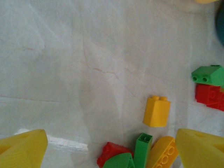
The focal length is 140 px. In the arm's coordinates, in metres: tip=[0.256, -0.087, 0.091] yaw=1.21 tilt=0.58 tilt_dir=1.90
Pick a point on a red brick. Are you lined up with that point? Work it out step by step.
Red brick: pixel (112, 154)
Going straight down, the gripper lands at: (81, 109)
Offset right in the picture ~ 0.032 m
Offset up in the picture ~ -0.057 m
Picture right, in the arm's axes = (cos(yaw), sin(yaw)) = (cos(1.21), sin(1.21)) = (0.353, 0.936)
Picture up, in the arm's axes = (-sin(yaw), cos(yaw)) = (-0.936, 0.353)
Move = offset right * picture right + offset up * picture up = 0.032 * (0.353, 0.936) + (-0.057) * (-0.936, 0.353) = (0.065, 0.010) m
Goal = tip + move = (0.256, -0.087) + (0.065, 0.010) = (0.321, -0.077) m
Length of the move = sqrt(0.065**2 + 0.010**2) = 0.066 m
Lined up (within 0.02 m)? 0.066 >= 0.02, so no
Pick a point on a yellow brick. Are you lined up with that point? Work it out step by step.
Yellow brick: pixel (157, 111)
Going straight down, the gripper lands at: (81, 109)
Offset right in the picture ~ 0.101 m
Offset up in the picture ~ -0.012 m
Picture right, in the arm's axes = (cos(yaw), sin(yaw)) = (cos(1.21), sin(1.21)) = (0.353, 0.936)
Picture up, in the arm's axes = (-sin(yaw), cos(yaw)) = (-0.936, 0.353)
Move = offset right * picture right + offset up * picture up = 0.101 * (0.353, 0.936) + (-0.012) * (-0.936, 0.353) = (0.047, 0.090) m
Goal = tip + move = (0.256, -0.087) + (0.047, 0.090) = (0.303, 0.003) m
Length of the move = sqrt(0.047**2 + 0.090**2) = 0.102 m
Lined up (within 0.02 m)? 0.102 >= 0.02, so no
